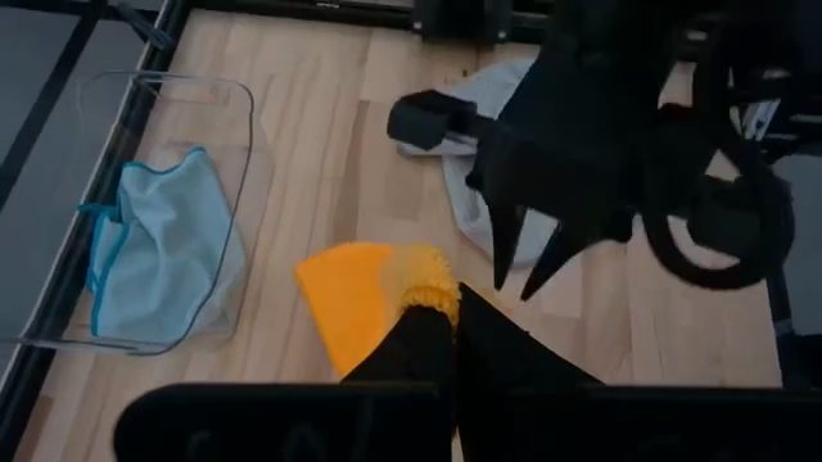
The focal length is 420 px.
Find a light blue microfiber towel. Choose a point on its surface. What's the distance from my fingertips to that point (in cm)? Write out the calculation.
Where the fingertips would meet: pixel (452, 307), depth ≈ 11.0 cm
Light blue microfiber towel: pixel (167, 262), depth ≈ 39.9 cm
Forward = object depth − fingertip depth = 39.9 − 11.0 = 28.9 cm
Right of the fingertips ≈ -24.8 cm
Down from the fingertips ≈ 0.7 cm
Distance = √(forward² + right² + down²) = √(28.9² + (-24.8)² + 0.7²) = 38.1 cm
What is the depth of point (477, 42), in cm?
55.0
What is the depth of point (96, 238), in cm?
39.4
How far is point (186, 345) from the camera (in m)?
0.414
